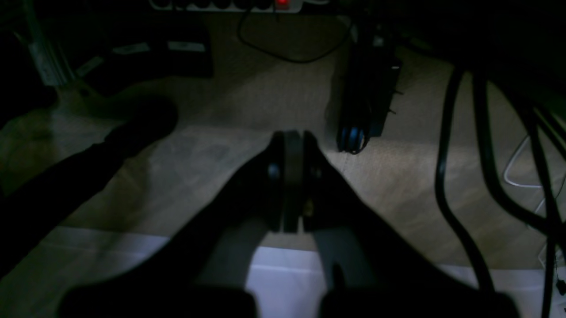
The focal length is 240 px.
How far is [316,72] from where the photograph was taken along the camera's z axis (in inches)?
17.55

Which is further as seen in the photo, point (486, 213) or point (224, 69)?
point (486, 213)

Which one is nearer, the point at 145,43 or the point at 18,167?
the point at 145,43

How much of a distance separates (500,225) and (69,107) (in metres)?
1.174

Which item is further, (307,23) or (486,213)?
(486,213)

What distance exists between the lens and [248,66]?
0.450 metres

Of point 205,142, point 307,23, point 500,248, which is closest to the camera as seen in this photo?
point 307,23

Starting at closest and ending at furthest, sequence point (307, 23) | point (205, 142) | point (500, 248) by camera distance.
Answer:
point (307, 23) < point (205, 142) < point (500, 248)

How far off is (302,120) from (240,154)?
0.563ft

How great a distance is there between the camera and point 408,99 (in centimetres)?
49.2

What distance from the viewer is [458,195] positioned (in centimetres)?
64.7

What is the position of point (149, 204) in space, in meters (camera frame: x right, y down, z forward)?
(-0.409, 0.127, 0.708)

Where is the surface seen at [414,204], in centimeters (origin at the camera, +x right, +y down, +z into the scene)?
(34.8, 11.9, 66.1)

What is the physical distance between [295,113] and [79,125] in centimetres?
51.0

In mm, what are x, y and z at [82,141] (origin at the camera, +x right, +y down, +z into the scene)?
(-508, -50, 590)

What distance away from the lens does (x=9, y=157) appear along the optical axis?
64.5 centimetres

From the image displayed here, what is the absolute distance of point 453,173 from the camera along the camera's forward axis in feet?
1.990

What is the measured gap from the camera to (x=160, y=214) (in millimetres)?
735

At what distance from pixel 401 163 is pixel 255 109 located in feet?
1.221

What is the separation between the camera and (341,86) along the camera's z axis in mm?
456

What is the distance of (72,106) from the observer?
0.532m

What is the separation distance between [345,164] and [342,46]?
0.282 meters

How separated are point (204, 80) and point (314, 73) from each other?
0.215 m
